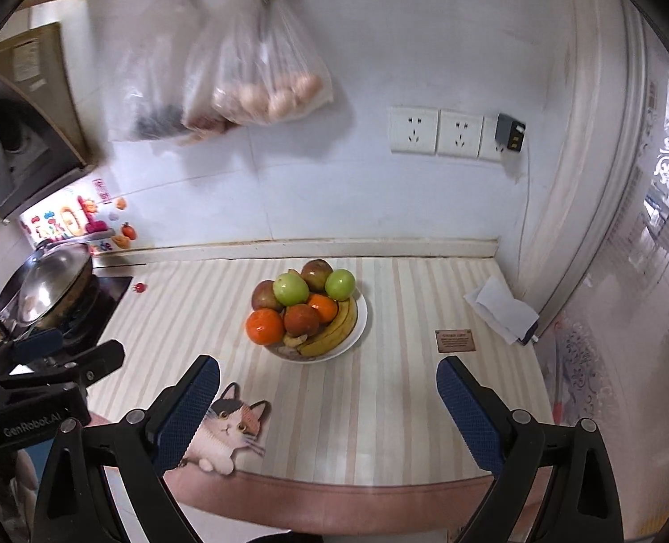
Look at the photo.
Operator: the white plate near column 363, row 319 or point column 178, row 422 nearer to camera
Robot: Point column 178, row 422.
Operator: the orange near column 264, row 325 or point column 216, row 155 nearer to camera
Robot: The orange near column 264, row 325.
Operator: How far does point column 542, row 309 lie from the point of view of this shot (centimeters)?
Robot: Roughly 53.8cm.
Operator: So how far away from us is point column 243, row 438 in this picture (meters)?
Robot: Roughly 0.350m.
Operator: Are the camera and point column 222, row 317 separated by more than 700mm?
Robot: No.
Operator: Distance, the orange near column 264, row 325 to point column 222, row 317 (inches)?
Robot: Roughly 6.5in.
